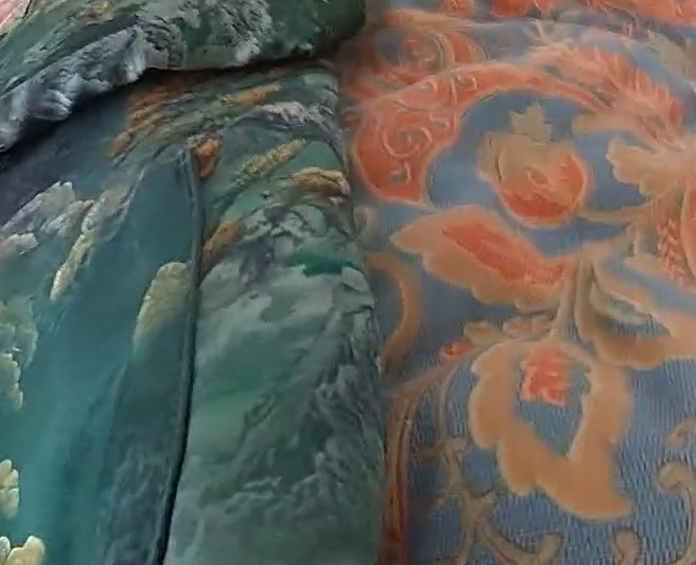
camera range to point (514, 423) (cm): 11.8
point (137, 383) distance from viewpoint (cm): 11.4
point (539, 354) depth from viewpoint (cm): 12.9
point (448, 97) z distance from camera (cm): 19.6
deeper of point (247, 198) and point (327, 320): point (247, 198)
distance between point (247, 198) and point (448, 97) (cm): 8.8
